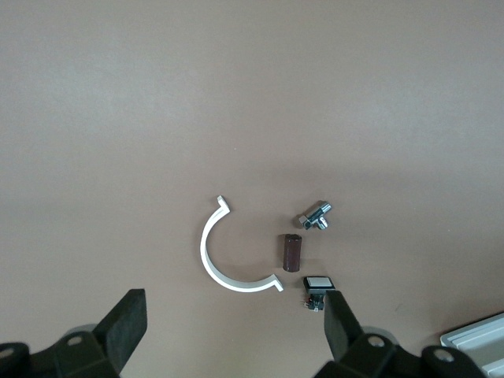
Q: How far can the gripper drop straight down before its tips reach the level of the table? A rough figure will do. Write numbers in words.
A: fourteen inches
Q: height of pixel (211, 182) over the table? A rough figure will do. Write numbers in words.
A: zero inches
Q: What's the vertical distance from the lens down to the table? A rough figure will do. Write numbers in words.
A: twenty inches
